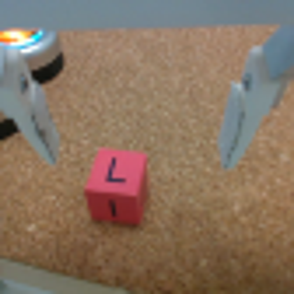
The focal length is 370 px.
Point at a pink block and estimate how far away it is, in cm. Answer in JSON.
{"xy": [117, 187], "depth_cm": 22.5}
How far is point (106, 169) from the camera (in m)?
0.233
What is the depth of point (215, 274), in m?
0.226
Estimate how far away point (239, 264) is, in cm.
23.0
